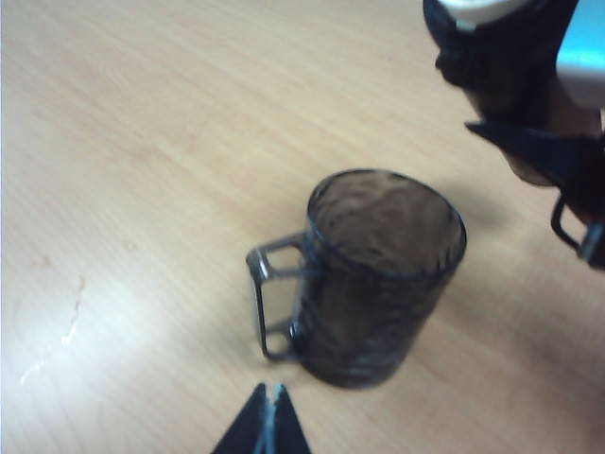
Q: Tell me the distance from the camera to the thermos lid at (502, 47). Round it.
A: 16 cm
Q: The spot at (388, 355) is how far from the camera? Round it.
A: 22 cm
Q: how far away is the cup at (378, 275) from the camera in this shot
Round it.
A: 18 cm
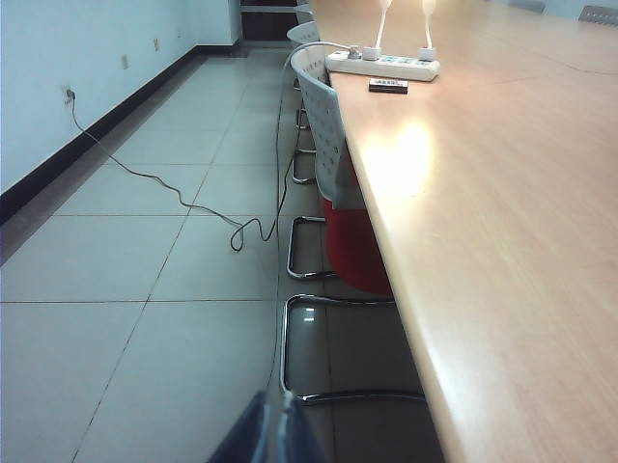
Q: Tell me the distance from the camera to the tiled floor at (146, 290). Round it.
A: 153 cm
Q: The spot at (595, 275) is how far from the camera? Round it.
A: 36 cm
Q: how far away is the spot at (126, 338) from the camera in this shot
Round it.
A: 134 cm
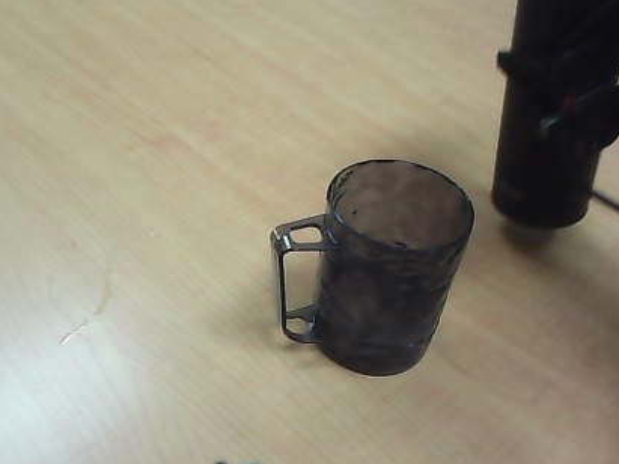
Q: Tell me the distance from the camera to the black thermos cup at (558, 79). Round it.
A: 37 cm
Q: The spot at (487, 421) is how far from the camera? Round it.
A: 37 cm
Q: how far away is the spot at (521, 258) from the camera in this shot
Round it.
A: 48 cm
